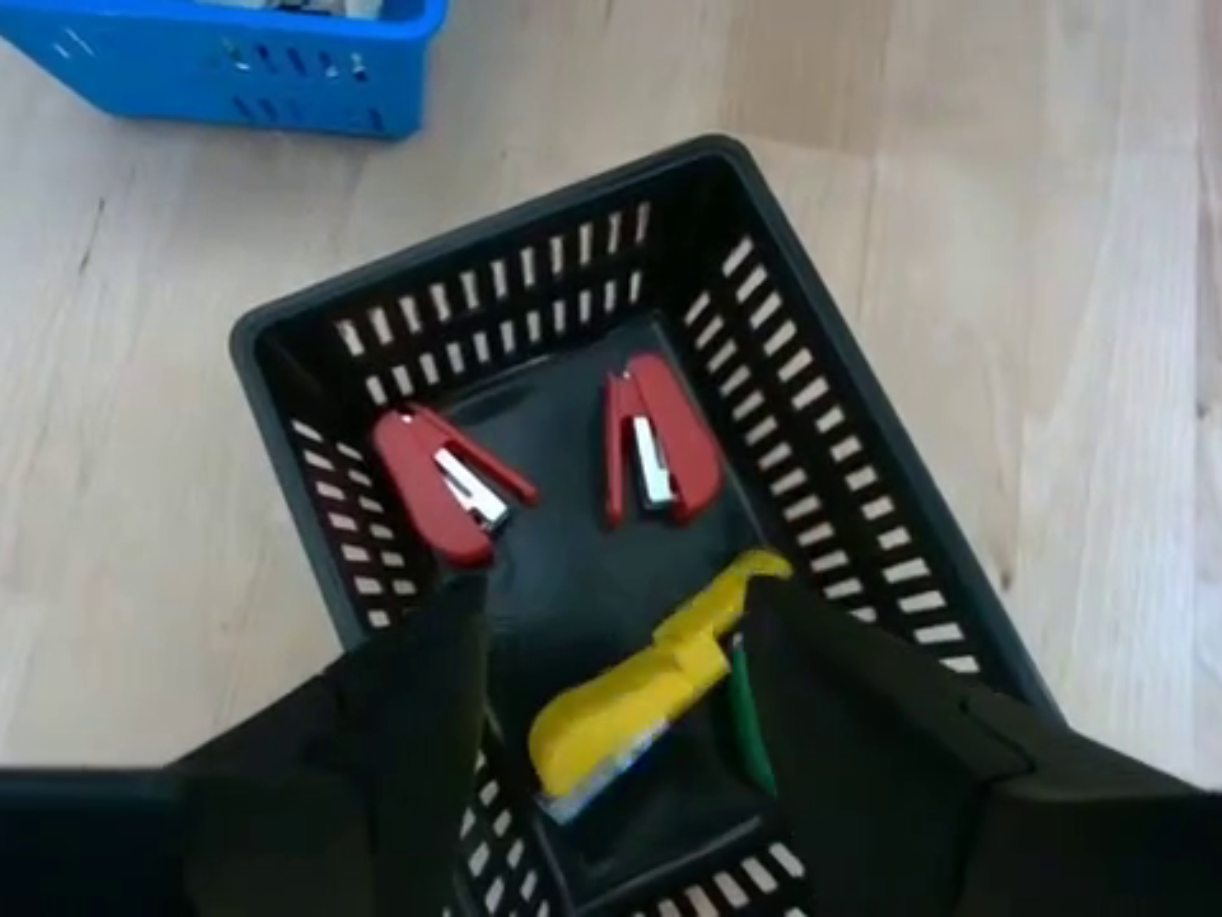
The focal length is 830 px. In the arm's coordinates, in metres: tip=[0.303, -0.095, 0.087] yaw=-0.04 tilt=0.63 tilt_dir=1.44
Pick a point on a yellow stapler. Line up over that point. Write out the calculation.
Yellow stapler: pixel (637, 701)
Going straight down, the gripper lands at: (553, 653)
Error right in the image ~ 0.017 m
Error up in the image ~ -0.011 m
Image right, in the arm's axes = (cos(yaw), sin(yaw)) = (cos(-0.04), sin(-0.04)) = (0.999, -0.040)
Image up, in the arm's axes = (-sin(yaw), cos(yaw)) = (0.040, 0.999)
Move = error right * image right + error up * image up = 0.017 * (0.999, -0.040) + (-0.011) * (0.040, 0.999) = (0.017, -0.012) m
Goal = tip + move = (0.303, -0.095) + (0.017, -0.012) = (0.320, -0.107) m
Distance to move = sqrt(0.017**2 + (-0.012)**2) = 0.021 m
Lined up before moving (within 0.02 m)? 0.021 >= 0.02, so no
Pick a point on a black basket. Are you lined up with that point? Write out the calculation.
Black basket: pixel (836, 485)
Going straight down, the gripper lands at: (553, 653)
Error right in the image ~ 0.060 m
Error up in the image ~ 0.034 m
Image right, in the arm's axes = (cos(yaw), sin(yaw)) = (cos(-0.04), sin(-0.04)) = (0.999, -0.040)
Image up, in the arm's axes = (-sin(yaw), cos(yaw)) = (0.040, 0.999)
Move = error right * image right + error up * image up = 0.060 * (0.999, -0.040) + 0.034 * (0.040, 0.999) = (0.061, 0.032) m
Goal = tip + move = (0.303, -0.095) + (0.061, 0.032) = (0.364, -0.063) m
Distance to move = sqrt(0.061**2 + 0.032**2) = 0.069 m
Lined up (within 0.02 m)? 0.069 >= 0.02, so no
